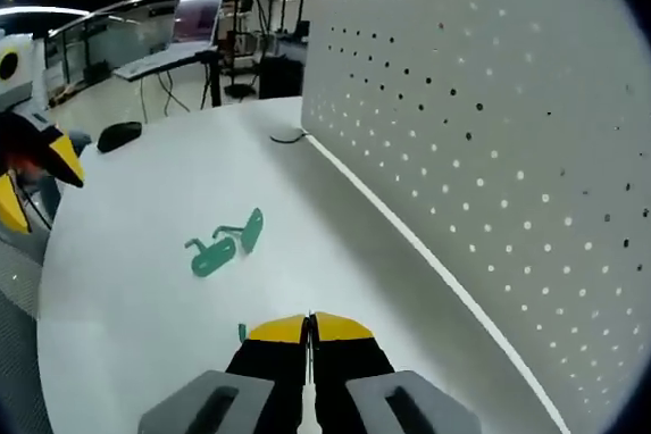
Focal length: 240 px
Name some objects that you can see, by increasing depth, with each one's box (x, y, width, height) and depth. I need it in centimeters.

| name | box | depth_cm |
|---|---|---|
| green plastic hook | [185, 237, 51, 40] | 18.3 |
| green plastic hook | [212, 208, 52, 45] | 20.5 |
| black computer mouse | [98, 122, 44, 31] | 32.0 |

